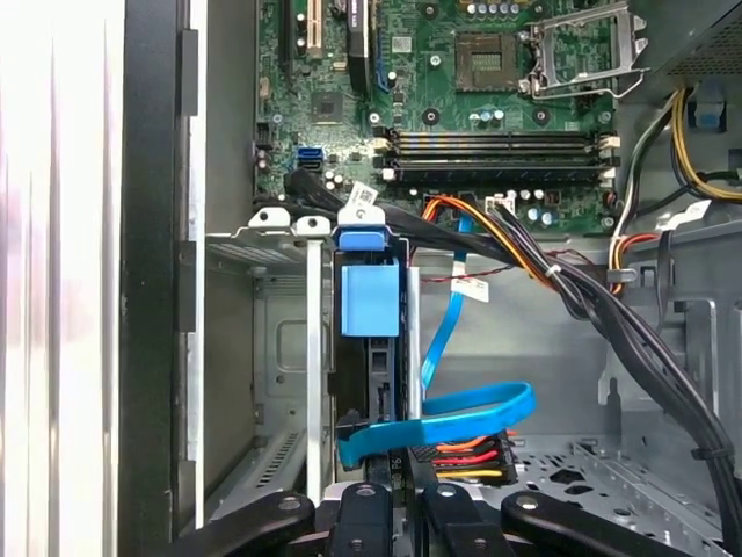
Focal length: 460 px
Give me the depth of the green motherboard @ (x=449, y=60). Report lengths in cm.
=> 31.5
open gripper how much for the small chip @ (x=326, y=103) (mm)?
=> 21
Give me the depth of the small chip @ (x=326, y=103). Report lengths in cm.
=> 31.5
